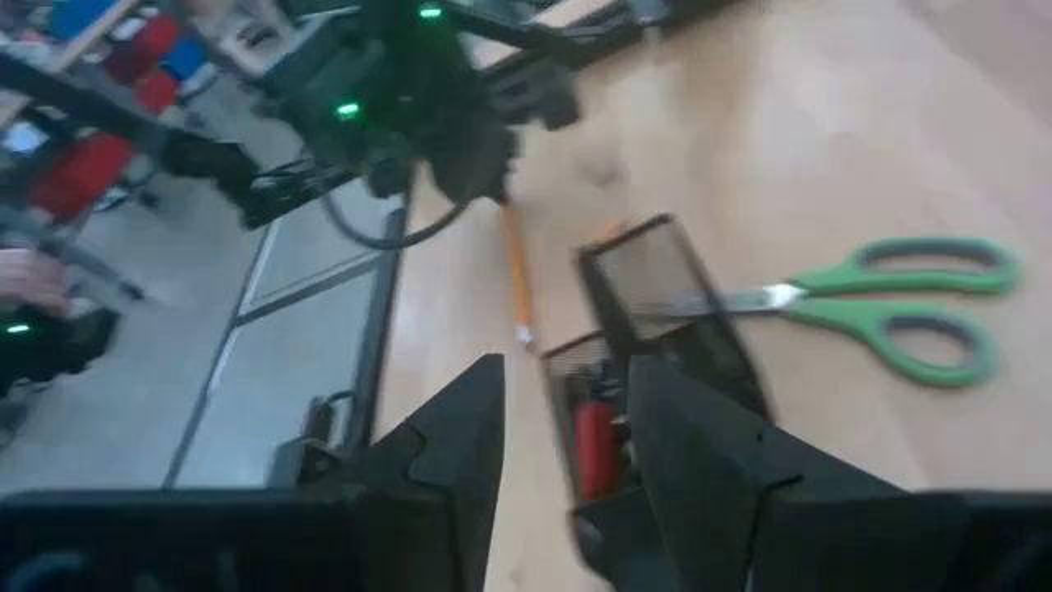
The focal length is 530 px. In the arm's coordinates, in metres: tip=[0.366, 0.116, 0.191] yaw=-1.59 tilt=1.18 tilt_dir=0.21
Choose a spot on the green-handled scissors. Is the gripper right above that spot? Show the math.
Green-handled scissors: pixel (867, 319)
Where the gripper would land: below the image
Error right in the image ≈ 0.093 m
Error up in the image ≈ 0.121 m
Image right, in the arm's axes = (cos(yaw), sin(yaw)) = (cos(-1.59), sin(-1.59)) = (-0.019, -1.000)
Image up, in the arm's axes = (-sin(yaw), cos(yaw)) = (1.000, -0.019)
Move = error right × image right + error up × image up = 0.093 × (-0.019, -1.000) + 0.121 × (1.000, -0.019) = (0.119, -0.095) m
New position = tip + move = (0.366, 0.116) + (0.119, -0.095) = (0.485, 0.021) m
Distance to move = √(0.119² + (-0.095)²) = 0.152 m
Lined up (within 0.02 m)? 0.152 ≥ 0.02, so no
